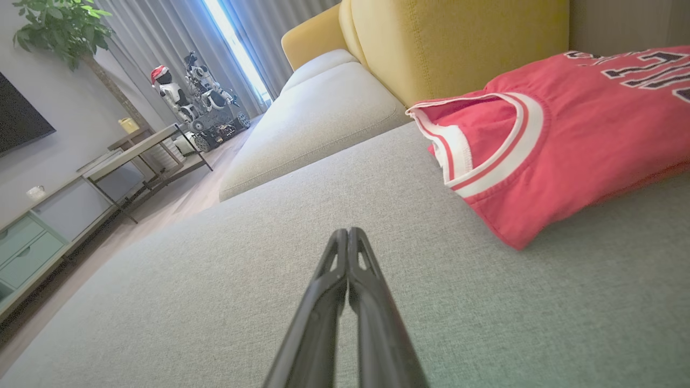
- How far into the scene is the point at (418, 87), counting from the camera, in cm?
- 56.6 centimetres
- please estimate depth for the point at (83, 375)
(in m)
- 0.276 metres
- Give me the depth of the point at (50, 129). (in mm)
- 2141 millimetres
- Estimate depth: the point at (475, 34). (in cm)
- 47.3 centimetres
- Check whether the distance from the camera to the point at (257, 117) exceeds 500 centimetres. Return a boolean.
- False
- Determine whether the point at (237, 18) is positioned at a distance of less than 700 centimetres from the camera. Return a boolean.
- True
